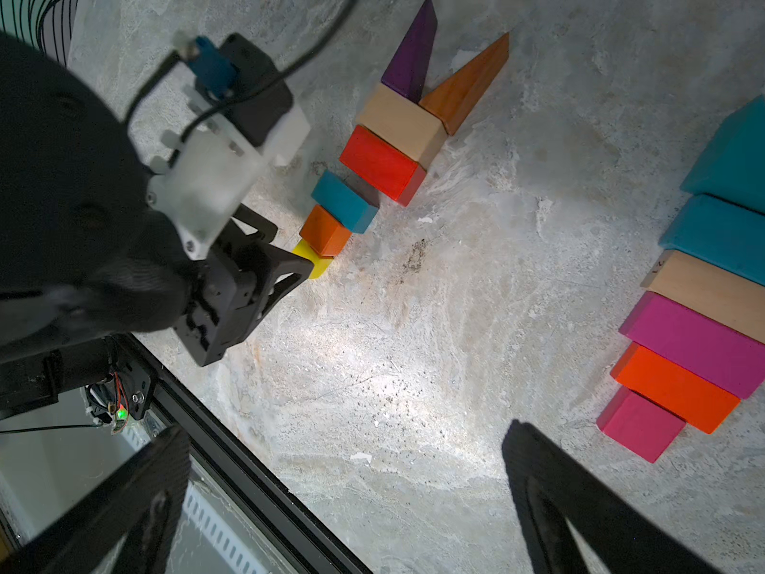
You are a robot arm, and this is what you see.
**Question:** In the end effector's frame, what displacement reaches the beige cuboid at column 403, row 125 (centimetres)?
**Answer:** right: 4; up: 8; forward: 20

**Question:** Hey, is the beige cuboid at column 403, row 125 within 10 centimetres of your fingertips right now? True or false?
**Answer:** False.

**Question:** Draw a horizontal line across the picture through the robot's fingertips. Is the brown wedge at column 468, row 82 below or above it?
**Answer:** Above.

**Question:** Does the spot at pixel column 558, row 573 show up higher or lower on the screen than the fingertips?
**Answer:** Lower.

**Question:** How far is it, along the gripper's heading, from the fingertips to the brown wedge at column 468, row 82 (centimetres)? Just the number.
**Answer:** 19

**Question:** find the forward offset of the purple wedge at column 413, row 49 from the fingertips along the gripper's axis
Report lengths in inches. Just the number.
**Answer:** 9

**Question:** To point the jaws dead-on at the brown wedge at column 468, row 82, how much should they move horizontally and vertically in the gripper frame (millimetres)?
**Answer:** right: 85; up: 104

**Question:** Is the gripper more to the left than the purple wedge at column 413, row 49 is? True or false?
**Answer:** True.

